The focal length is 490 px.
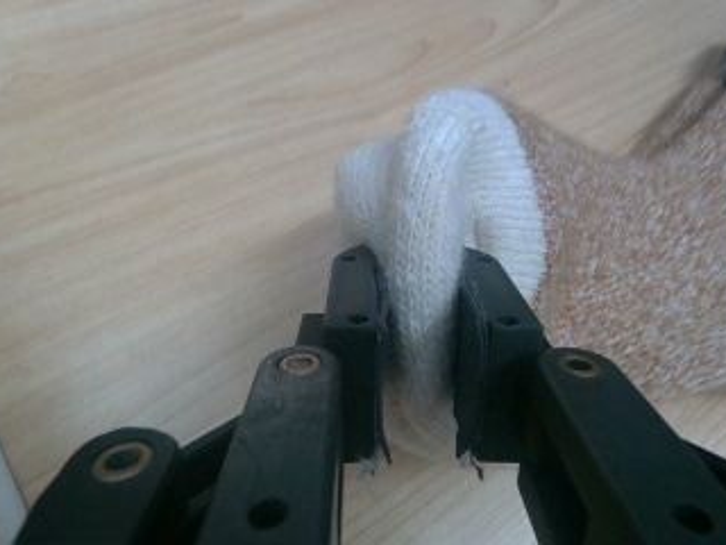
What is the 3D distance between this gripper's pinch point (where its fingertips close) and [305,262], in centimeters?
7.6

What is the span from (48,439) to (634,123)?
0.880 feet

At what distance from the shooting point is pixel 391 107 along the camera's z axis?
0.224 m

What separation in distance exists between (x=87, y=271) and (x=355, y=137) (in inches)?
4.61

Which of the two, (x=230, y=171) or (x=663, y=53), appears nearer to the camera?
(x=230, y=171)

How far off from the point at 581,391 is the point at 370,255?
0.188ft

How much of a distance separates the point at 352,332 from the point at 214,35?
21.4cm

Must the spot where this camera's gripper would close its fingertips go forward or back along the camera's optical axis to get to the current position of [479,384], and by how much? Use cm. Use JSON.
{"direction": "back", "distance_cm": 3.5}

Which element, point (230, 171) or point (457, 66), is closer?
point (230, 171)

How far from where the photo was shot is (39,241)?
0.177 m

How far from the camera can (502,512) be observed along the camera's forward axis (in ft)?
0.480

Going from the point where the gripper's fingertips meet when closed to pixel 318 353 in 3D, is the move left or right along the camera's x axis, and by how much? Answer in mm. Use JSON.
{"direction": "left", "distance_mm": 17}

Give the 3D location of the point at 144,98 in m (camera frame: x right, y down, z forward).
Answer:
(-0.095, -0.076, 0.214)

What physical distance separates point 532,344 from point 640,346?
111 mm

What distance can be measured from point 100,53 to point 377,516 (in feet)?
0.749

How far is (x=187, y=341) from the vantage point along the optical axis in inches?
6.43

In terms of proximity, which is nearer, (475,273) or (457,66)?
(475,273)

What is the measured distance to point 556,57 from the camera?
252 mm

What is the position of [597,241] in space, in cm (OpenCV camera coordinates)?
(8.8, -1.1, 18.3)

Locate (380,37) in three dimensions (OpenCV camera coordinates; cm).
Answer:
(0.9, -11.8, 24.8)

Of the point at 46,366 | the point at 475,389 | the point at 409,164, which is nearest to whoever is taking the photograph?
the point at 475,389

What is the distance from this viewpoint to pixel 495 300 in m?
0.084

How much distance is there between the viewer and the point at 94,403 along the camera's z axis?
0.497 feet

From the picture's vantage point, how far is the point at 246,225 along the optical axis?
7.37 inches

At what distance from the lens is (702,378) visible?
0.163m

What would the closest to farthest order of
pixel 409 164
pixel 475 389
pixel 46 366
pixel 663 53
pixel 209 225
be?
pixel 475 389
pixel 409 164
pixel 46 366
pixel 209 225
pixel 663 53

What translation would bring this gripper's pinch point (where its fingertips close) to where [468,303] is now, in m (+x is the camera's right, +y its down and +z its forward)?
(0.008, -0.002, -0.026)
